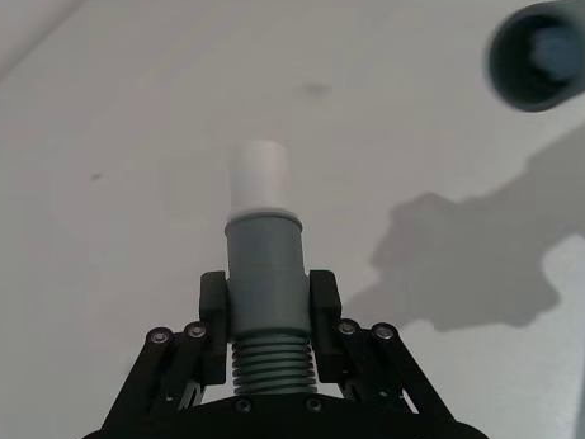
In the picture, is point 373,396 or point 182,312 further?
point 182,312

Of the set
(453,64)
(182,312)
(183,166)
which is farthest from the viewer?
(453,64)

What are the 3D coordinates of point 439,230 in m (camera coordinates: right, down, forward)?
(0.090, 0.007, 0.315)

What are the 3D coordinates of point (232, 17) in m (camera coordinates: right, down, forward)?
(-0.056, -0.189, 0.467)

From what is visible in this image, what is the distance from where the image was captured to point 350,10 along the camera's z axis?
1.577 ft

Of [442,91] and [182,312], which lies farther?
[442,91]

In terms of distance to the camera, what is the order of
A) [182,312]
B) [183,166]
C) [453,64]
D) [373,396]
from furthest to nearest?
[453,64], [183,166], [182,312], [373,396]

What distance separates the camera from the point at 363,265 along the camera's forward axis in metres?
0.296

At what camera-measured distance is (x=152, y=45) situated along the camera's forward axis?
0.432 meters

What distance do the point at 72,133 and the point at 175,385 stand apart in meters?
0.286

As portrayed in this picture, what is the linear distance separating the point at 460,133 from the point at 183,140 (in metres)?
0.200

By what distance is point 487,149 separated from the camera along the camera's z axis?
364 mm

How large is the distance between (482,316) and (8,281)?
0.266m

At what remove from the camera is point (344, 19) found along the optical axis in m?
0.470

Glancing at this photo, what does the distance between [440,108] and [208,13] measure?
9.20 inches

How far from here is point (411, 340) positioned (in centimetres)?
26.7

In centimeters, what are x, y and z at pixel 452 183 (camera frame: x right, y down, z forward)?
(10.5, -2.4, 34.1)

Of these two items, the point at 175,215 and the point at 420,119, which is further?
the point at 420,119

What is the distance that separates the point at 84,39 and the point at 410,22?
294 millimetres

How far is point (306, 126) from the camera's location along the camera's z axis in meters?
0.372

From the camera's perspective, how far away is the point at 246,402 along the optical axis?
0.373 feet

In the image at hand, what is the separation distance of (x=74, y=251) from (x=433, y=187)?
0.232 m

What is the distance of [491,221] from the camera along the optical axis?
1.055 ft
